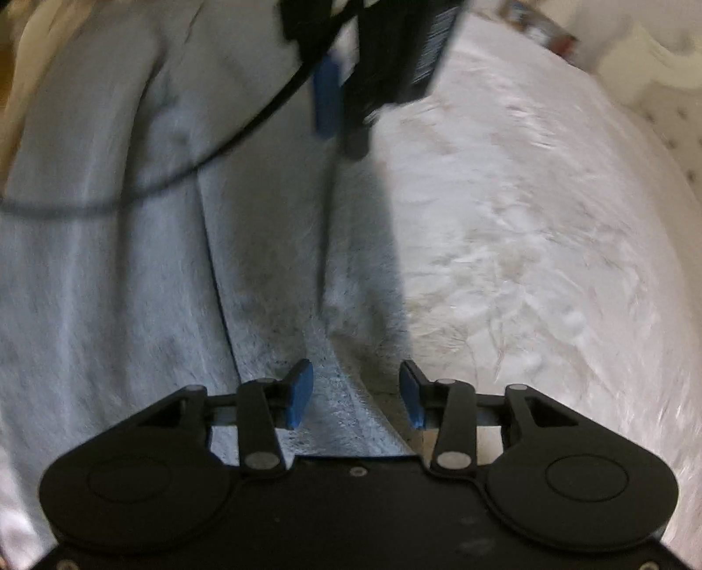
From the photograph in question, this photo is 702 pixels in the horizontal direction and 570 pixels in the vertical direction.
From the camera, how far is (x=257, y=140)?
218 millimetres

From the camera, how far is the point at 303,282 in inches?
7.38

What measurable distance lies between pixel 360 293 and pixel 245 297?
0.221 feet

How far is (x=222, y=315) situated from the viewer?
16.4 centimetres

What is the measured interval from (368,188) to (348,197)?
20 mm

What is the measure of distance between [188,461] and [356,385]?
0.113m

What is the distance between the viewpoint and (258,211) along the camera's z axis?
0.194 m

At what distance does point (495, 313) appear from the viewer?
22.1 cm

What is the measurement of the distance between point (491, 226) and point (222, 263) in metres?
0.212

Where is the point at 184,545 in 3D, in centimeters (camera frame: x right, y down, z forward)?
(-2.6, 3.8, 3.2)

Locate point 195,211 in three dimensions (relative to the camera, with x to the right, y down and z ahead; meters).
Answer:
(-0.100, -0.050, 0.179)

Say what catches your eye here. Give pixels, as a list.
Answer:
- black cable (202, 164)

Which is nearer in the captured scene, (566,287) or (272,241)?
(272,241)

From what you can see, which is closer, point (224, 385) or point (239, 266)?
point (224, 385)

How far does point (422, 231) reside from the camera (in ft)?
0.760

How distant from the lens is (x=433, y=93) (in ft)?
1.080

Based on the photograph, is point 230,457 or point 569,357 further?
point 569,357

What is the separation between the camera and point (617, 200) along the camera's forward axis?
42.6 cm
